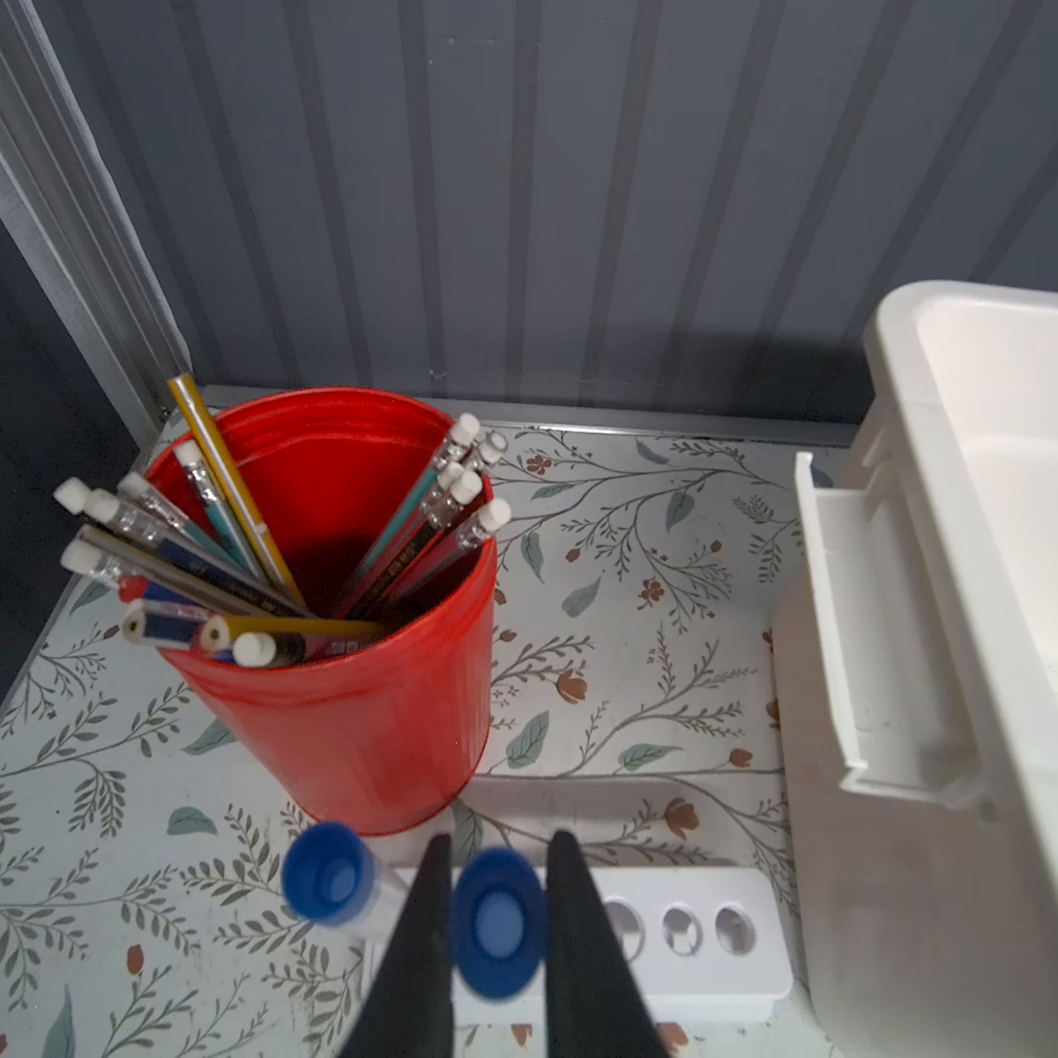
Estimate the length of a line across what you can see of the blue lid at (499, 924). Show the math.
True size ≈ 1.2 cm
Endpoints: (451, 924), (545, 924)
Size in the image = 545 − 451 = 94 px
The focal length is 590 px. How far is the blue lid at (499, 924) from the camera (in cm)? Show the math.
Distance from the camera = focal length × true size ÷ size in the image = 590 × 1.2 ÷ 94 = 7.5 cm
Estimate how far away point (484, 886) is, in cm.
8.0
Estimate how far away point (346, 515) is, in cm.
24.2
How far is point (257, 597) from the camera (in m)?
0.191
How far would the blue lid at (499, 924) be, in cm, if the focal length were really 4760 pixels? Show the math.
Distance from the camera = focal length × true size ÷ size in the image = 4760 × 1.2 ÷ 94 = 60.8 cm
